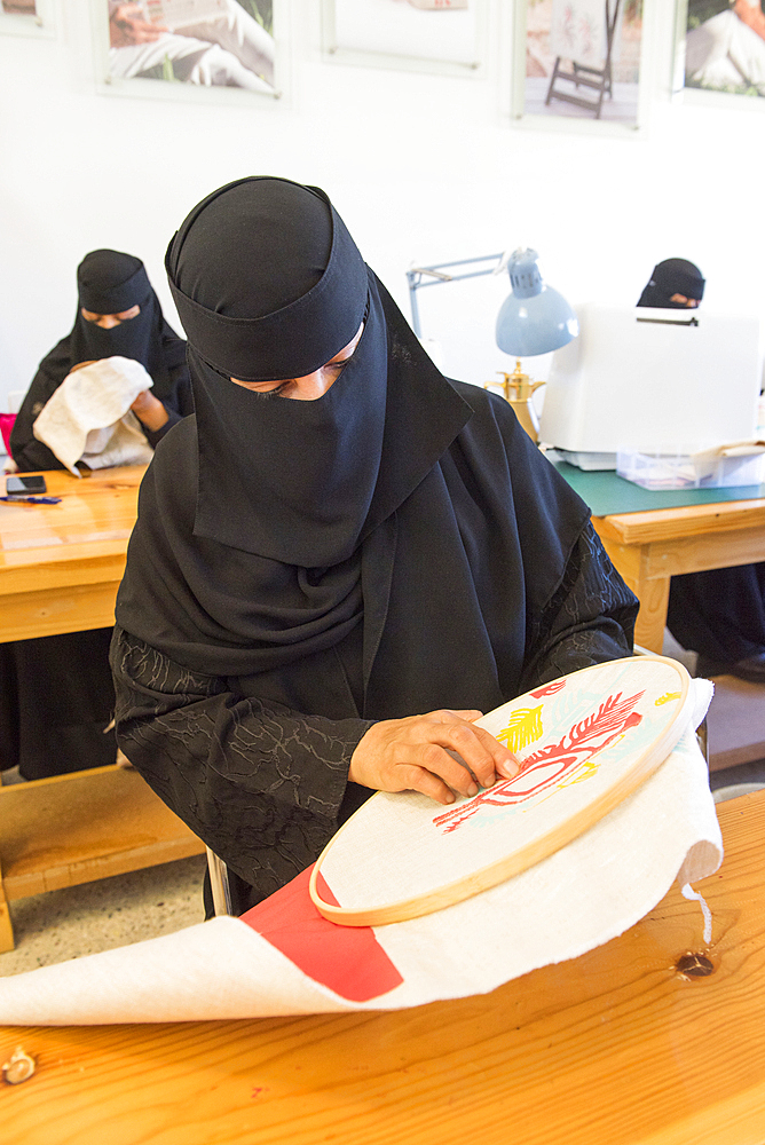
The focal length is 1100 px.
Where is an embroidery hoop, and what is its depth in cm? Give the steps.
Location: (546, 837)
Endpoints: (323, 913), (687, 682)
Size in the image = √((687 − 323)² + (913 − 682)²) = 431 px
True size ≈ 35.2 cm
Depth = focal length × true size ÷ size in the image = 1100 × 35.2 ÷ 431 = 89.8 cm
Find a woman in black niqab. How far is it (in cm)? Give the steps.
Location: (330, 545)
Endpoints: (318, 190), (318, 849)
Size in the image = 849 − 190 = 659 px
True size ≈ 79.3 cm
Depth = focal length × true size ÷ size in the image = 1100 × 79.3 ÷ 659 = 132.4 cm
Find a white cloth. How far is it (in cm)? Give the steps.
Location: (96, 416)
Endpoints: (61, 462), (139, 362)
Size in the image = √((139 − 61)² + (462 − 362)²) = 127 px
True size ≈ 28.7 cm
Depth = focal length × true size ÷ size in the image = 1100 × 28.7 ÷ 127 = 248.6 cm
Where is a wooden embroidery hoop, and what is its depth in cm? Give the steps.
Location: (531, 847)
Endpoints: (339, 923), (686, 724)
Size in the image = √((686 − 339)² + (923 − 724)²) = 400 px
True size ≈ 30.8 cm
Depth = focal length × true size ÷ size in the image = 1100 × 30.8 ÷ 400 = 84.7 cm
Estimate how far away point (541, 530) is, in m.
1.418
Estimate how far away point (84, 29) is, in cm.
335.2
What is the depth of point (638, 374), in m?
2.274
